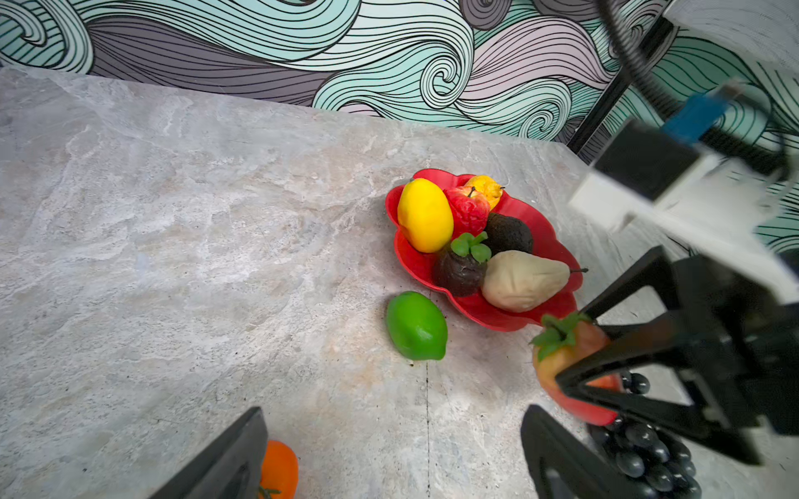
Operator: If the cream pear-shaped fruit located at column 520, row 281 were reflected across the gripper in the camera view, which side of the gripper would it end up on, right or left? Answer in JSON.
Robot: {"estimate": "left"}
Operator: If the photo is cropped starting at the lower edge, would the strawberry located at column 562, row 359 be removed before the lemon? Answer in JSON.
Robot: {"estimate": "yes"}
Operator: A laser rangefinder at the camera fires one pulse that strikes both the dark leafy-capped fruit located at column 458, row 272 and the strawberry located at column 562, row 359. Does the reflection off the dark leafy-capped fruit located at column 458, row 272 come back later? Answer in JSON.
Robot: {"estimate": "yes"}
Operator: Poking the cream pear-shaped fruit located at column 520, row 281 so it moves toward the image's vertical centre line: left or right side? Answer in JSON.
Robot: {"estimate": "right"}
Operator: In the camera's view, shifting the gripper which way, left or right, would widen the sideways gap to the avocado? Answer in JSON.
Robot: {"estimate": "left"}
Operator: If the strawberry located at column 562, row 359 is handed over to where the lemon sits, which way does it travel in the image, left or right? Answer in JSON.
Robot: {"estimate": "left"}
